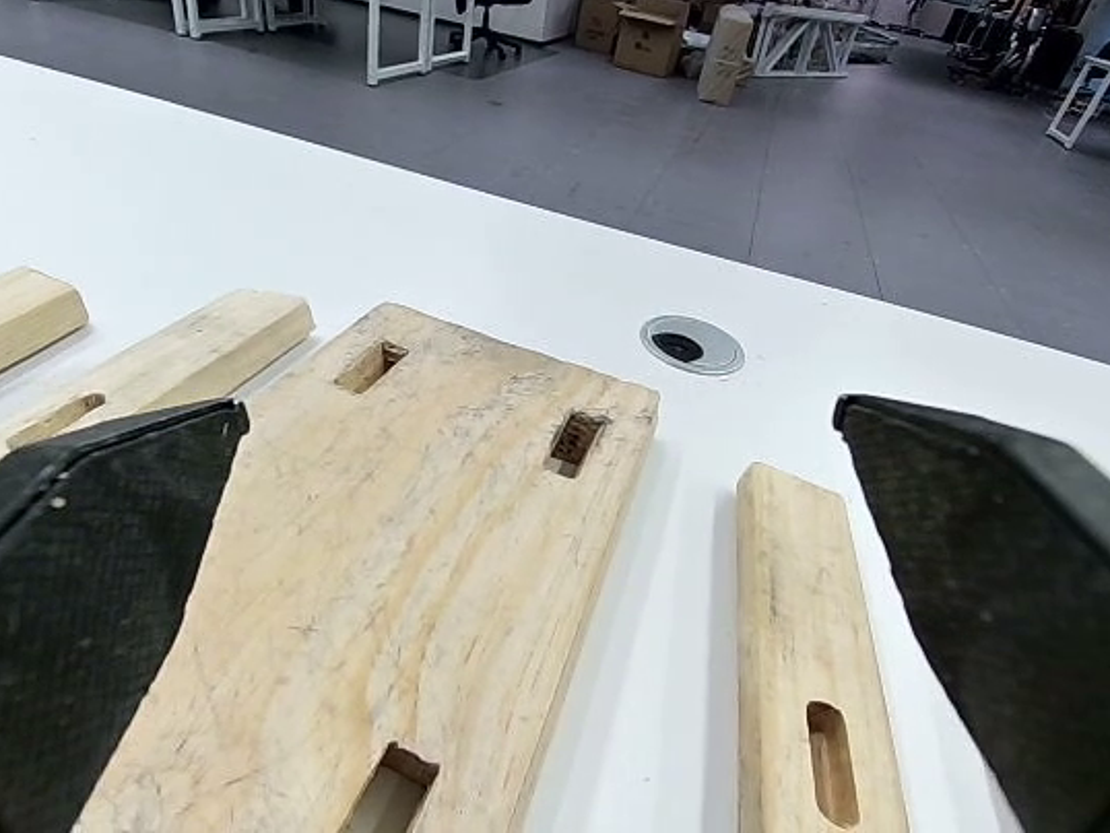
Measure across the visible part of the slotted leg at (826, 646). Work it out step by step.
Actual size ≈ 4.1 cm
Endpoints: (737, 648), (876, 646)
Size in pixels = √((876 - 737)² + (648 - 646)²) = 139 px
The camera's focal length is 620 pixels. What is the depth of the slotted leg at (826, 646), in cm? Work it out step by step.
Distance = focal length · actual size / size in pixels = 620 · 4.1 / 139 = 18.3 cm
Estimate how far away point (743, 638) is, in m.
0.195
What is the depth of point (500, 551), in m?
0.192
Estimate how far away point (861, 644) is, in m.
0.190
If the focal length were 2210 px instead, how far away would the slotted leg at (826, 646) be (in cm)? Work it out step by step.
Distance = focal length · actual size / size in pixels = 2210 · 4.1 / 139 = 65.2 cm
